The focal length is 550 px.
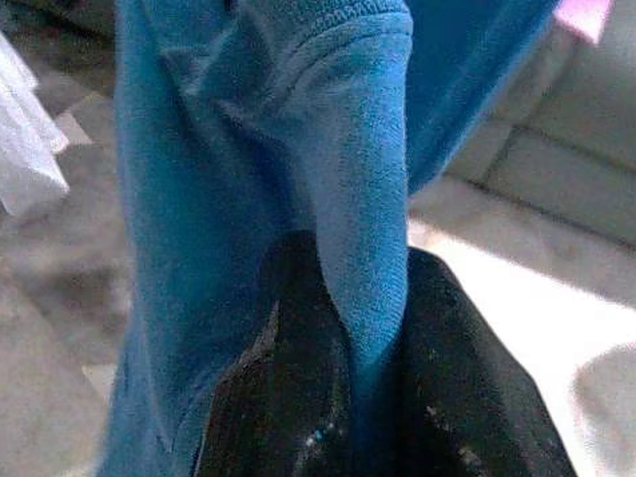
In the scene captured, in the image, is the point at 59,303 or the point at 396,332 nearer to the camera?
the point at 396,332

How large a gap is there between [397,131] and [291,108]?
1.9 centimetres

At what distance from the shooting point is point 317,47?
71mm

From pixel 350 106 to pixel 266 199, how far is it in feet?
0.13

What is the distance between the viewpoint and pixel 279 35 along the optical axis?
76 millimetres

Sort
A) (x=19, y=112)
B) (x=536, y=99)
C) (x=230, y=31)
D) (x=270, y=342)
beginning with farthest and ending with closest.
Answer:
(x=536, y=99) → (x=19, y=112) → (x=230, y=31) → (x=270, y=342)

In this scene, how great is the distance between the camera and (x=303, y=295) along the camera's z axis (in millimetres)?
68

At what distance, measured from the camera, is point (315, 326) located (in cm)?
6.3

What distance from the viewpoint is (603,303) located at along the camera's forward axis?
3.129ft

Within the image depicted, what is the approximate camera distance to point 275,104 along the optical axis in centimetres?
8.5

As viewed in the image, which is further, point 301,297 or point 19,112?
point 19,112

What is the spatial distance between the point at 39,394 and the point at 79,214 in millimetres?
305

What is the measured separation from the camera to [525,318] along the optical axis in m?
0.91

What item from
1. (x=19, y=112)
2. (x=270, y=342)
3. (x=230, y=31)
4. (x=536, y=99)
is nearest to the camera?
(x=270, y=342)

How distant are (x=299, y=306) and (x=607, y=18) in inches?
34.04

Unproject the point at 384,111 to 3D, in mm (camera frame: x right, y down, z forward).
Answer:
(8, -16, 68)

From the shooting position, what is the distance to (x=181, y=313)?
10.2 centimetres

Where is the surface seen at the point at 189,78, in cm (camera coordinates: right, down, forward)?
(-2.6, -3.2, 10.7)

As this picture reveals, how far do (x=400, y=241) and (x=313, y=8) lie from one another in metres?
0.03

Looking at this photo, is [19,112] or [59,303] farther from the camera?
[59,303]

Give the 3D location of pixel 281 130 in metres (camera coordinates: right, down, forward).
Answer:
(-0.006, -0.018, 0.089)

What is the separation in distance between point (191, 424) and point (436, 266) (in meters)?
0.05

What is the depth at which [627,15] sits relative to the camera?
0.76 m
